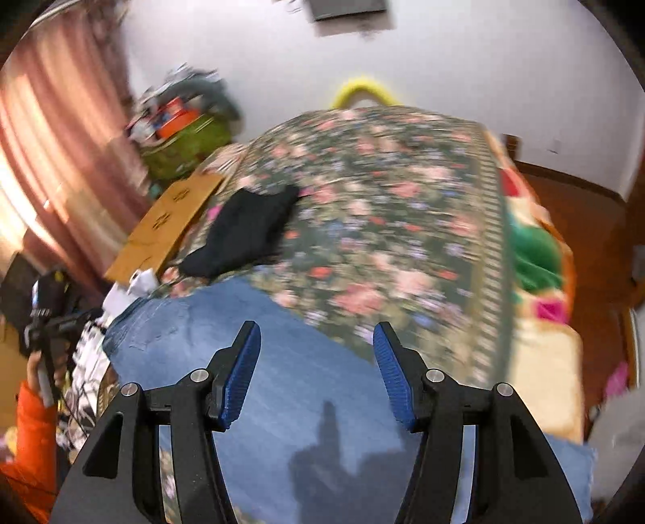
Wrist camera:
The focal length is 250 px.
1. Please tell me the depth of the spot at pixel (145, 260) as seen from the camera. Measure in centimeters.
65.0 centimeters
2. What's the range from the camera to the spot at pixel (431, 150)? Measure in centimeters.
49.7 centimeters
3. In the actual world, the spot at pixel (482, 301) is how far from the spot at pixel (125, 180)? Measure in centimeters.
198.8 centimeters
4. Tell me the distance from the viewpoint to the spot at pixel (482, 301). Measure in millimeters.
263 millimeters
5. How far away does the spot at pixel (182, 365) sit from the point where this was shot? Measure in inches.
10.3 inches
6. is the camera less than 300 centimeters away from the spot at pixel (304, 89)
yes
